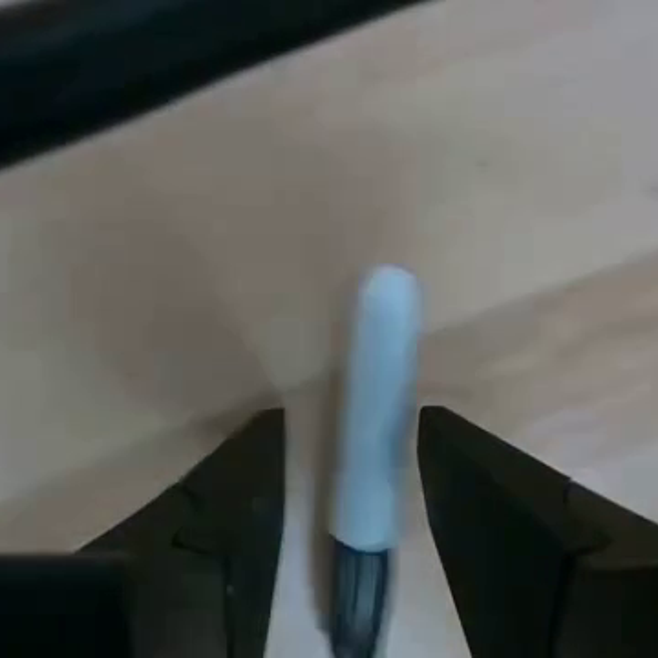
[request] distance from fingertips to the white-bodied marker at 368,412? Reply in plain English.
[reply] approx 0.2 inches
